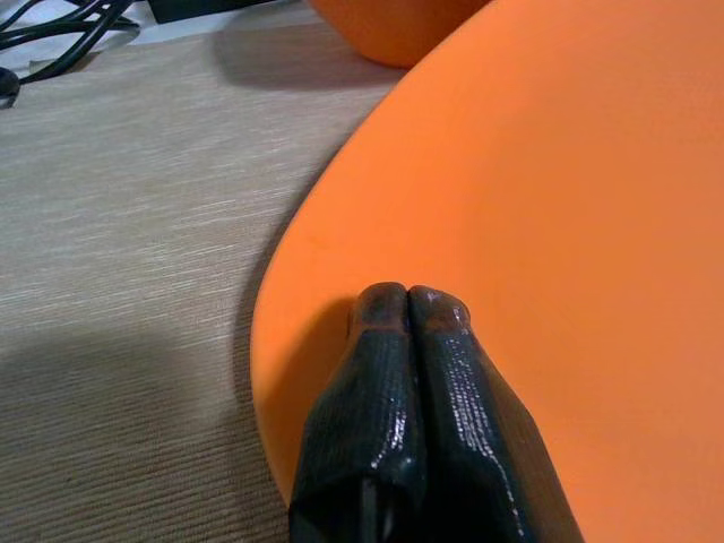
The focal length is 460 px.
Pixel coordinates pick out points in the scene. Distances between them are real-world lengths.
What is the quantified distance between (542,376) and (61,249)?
16.2 centimetres

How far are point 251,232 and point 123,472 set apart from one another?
3.13 inches

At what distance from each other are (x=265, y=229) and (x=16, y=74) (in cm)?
24.0

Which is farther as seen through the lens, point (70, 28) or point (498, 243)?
point (70, 28)

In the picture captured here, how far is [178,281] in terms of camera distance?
14.2 cm

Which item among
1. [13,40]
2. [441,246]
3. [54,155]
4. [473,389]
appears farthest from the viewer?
[13,40]

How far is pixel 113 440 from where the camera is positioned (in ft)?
0.354

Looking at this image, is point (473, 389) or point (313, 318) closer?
point (473, 389)

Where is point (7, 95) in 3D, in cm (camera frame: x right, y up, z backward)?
(-20.2, 10.1, -25.6)

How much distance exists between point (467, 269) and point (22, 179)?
0.653ft

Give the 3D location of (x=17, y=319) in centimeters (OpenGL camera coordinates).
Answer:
(-10.7, -1.4, -14.0)

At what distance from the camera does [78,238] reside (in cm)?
16.5

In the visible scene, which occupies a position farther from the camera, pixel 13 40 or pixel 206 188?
pixel 13 40

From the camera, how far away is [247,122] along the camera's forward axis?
0.212 meters

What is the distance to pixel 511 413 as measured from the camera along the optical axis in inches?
2.54

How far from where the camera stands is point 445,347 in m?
0.072

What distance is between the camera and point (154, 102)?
0.786ft

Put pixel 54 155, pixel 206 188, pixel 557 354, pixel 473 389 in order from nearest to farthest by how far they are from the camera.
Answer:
pixel 473 389 < pixel 557 354 < pixel 206 188 < pixel 54 155

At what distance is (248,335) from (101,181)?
0.387ft

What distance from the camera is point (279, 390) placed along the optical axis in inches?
4.24

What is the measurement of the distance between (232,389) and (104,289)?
0.209ft

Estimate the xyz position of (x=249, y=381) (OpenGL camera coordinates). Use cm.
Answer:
(-2.9, -2.6, -11.3)

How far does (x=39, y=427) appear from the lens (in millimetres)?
113
